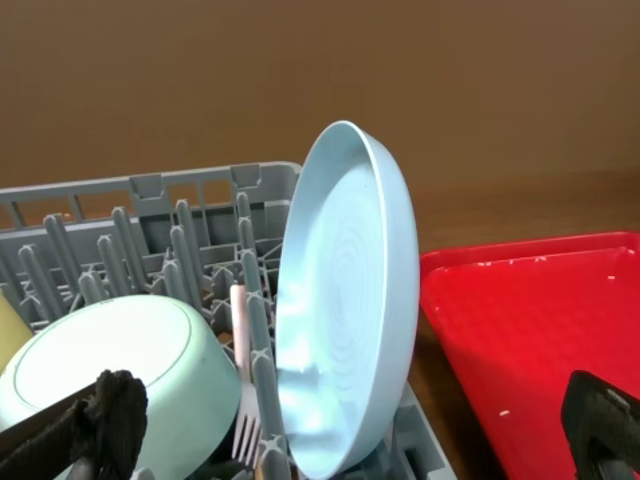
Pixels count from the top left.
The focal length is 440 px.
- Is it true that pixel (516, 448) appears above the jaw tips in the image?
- No.
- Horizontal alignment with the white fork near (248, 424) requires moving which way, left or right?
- Hmm, left.
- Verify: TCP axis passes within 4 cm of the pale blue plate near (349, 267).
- no
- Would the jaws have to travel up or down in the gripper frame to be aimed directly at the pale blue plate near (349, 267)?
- Shift down.
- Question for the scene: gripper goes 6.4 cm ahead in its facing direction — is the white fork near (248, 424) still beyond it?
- yes
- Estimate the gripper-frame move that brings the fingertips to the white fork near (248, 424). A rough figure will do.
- It's 0.06 m to the left, 0.12 m down and 0.10 m forward.
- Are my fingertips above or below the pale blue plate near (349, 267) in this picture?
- In the picture, the fingertips are below the pale blue plate near (349, 267).
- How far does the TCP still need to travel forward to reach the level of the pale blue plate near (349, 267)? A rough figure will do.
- Roughly 0.16 m ahead of the tips.
